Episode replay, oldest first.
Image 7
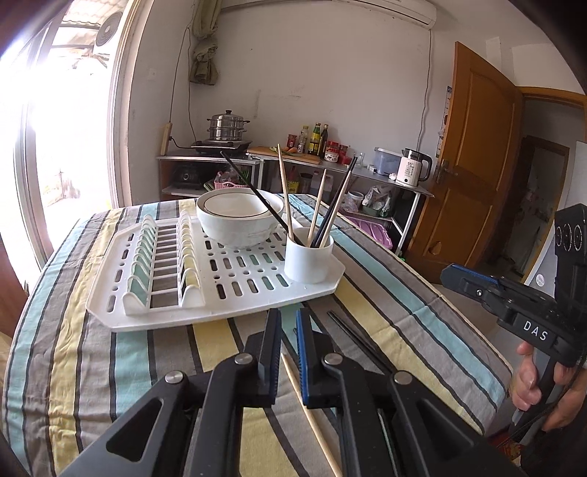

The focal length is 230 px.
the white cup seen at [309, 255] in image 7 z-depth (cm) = 30
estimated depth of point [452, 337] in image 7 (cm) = 28
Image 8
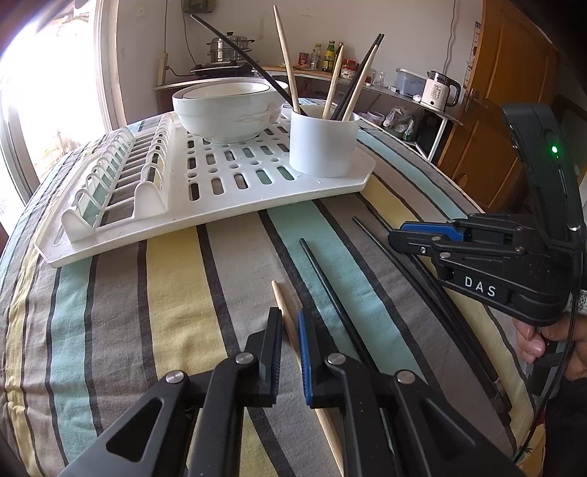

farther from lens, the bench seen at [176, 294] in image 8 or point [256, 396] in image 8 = bench seen at [176, 294] in image 8
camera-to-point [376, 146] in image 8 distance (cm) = 32
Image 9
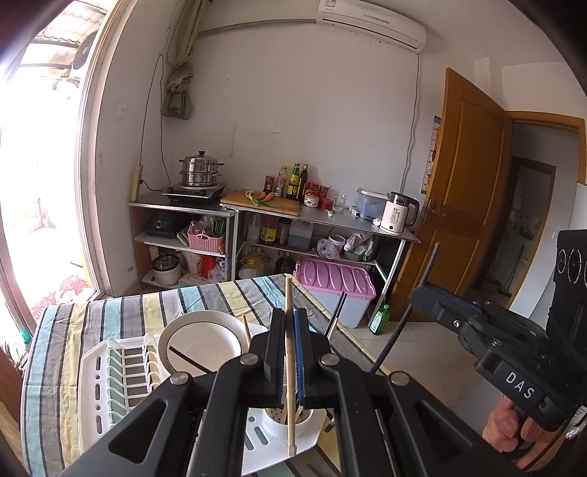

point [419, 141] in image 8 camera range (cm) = 125
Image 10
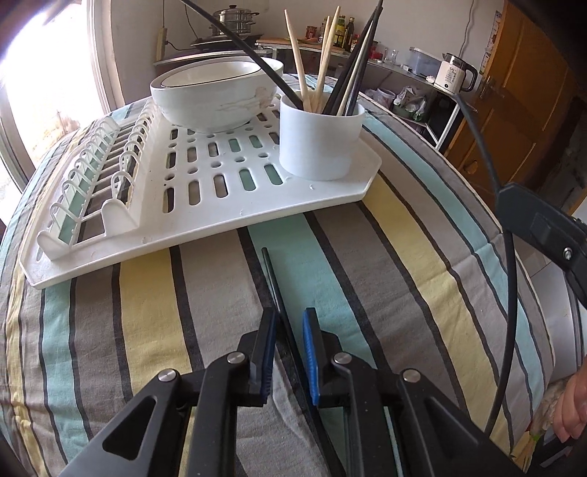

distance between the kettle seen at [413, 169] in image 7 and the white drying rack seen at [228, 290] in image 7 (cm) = 133
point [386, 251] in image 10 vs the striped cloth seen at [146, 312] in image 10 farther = point [386, 251] in image 10
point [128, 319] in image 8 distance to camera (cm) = 12
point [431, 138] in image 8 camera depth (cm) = 110
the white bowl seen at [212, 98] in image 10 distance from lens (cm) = 16
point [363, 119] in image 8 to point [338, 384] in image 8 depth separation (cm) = 36
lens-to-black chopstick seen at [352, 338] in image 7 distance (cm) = 27
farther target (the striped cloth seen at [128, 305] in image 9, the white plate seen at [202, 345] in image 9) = striped cloth
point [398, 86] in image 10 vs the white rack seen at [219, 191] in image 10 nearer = white rack seen at [219, 191] in image 10
